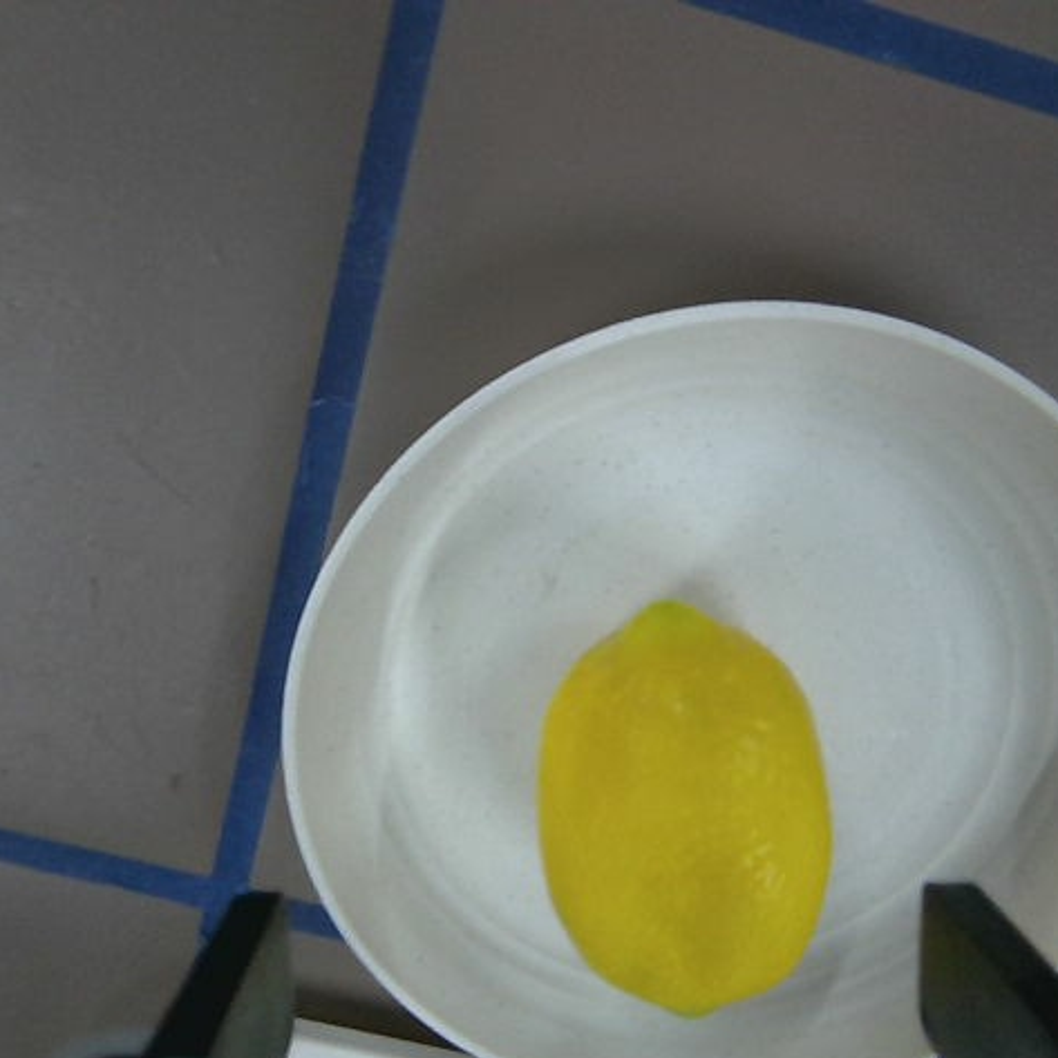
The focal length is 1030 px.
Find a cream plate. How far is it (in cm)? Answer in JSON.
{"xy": [470, 674], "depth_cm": 24.9}
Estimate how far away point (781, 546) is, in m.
0.24
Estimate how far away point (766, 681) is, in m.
0.20
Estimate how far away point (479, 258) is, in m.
0.22
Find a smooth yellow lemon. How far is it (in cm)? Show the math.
Pixel: (685, 806)
Opposite edges: (648, 606), (716, 1010)
Size in the image = sqrt((716 - 648)^2 + (1010 - 606)^2) = 410 px
Actual size: about 8.0 cm
Distance = focal length * actual size / size in the image = 1030 * 8.0 / 410 = 20.1 cm
